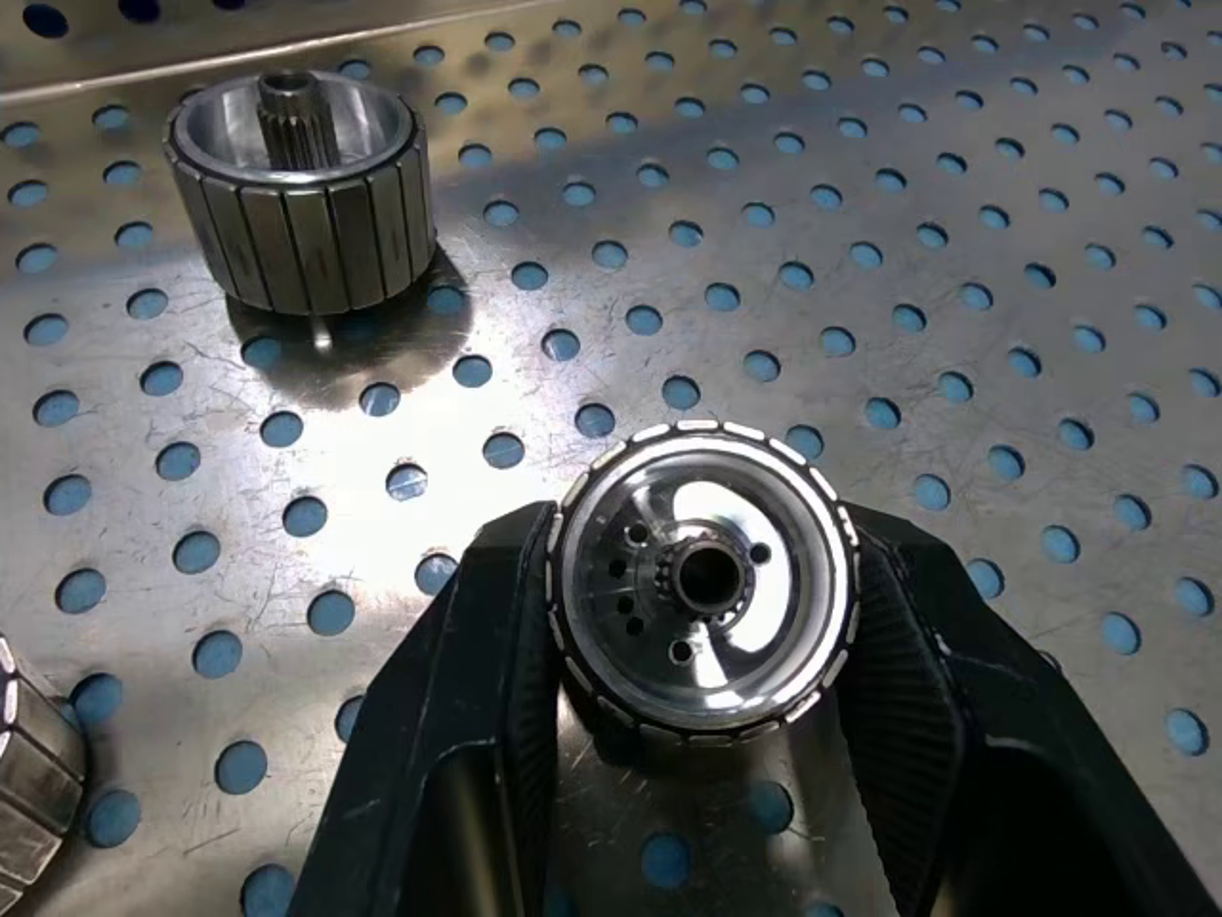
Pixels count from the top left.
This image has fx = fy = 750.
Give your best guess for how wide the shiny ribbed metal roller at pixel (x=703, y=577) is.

0.035 m

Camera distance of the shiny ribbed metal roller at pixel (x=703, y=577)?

0.084 m

